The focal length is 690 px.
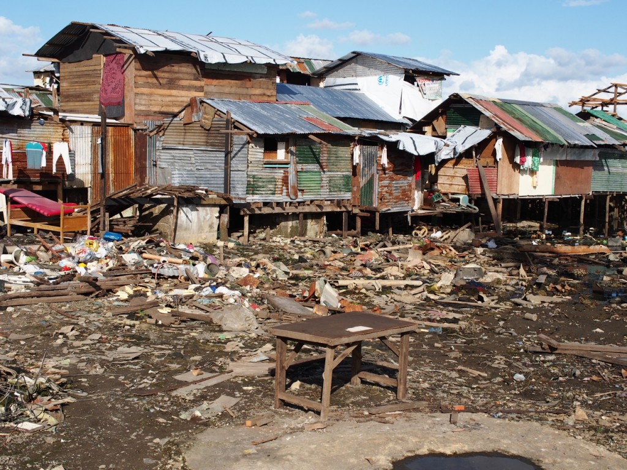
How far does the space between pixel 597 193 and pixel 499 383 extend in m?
24.4

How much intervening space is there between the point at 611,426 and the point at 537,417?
2.52 ft

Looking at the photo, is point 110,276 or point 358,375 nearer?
point 358,375

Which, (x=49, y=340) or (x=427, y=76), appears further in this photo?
(x=427, y=76)

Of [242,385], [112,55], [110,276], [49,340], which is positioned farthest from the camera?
[112,55]

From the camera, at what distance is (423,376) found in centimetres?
898

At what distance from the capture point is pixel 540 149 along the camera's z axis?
86.8 ft

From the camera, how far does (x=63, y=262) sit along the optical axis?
1431cm

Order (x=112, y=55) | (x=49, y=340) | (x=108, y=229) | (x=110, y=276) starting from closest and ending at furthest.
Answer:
1. (x=49, y=340)
2. (x=110, y=276)
3. (x=108, y=229)
4. (x=112, y=55)

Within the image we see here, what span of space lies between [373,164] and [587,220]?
15.7m

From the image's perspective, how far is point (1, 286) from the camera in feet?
41.2

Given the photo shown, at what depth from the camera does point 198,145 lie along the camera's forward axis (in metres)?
20.3

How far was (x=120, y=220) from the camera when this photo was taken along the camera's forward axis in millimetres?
18578

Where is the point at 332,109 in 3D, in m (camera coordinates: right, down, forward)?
(0.77, -4.98, 27.36)

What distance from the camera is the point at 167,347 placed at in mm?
9922

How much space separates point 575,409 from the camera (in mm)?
7941

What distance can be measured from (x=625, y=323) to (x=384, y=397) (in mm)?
7276

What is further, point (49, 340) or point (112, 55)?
point (112, 55)

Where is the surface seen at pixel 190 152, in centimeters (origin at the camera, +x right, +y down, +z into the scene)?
(-360, -244, 2020)

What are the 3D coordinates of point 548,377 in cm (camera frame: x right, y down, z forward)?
(319, 194, 934)

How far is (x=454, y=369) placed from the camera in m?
9.48

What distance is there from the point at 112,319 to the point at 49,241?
247 inches

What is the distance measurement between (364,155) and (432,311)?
10.6 m
